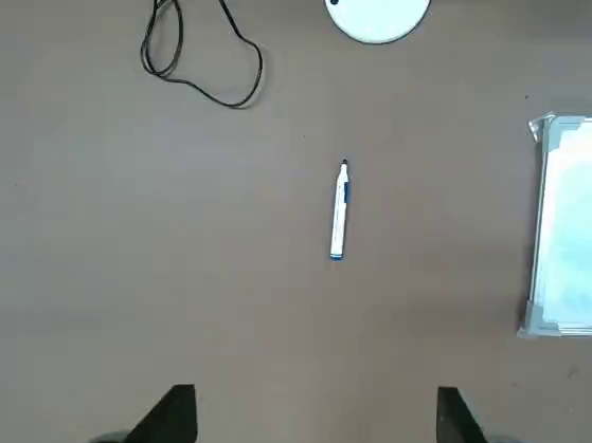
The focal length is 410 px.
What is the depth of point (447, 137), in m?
0.55
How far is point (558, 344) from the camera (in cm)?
58.6
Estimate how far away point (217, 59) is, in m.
0.55
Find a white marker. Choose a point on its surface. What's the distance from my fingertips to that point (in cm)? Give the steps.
Where the fingertips would meet: at (319, 392), depth ≈ 15.6 cm
White marker: at (342, 180), depth ≈ 55.8 cm
Ahead = object depth - fingertip depth = 55.8 - 15.6 = 40.2 cm
Right of the fingertips ≈ 1.1 cm
Down from the fingertips ≈ -15.9 cm
Distance = √(ahead² + right² + down²) = √(40.2² + 1.1² + (-15.9)²) = 43.2 cm
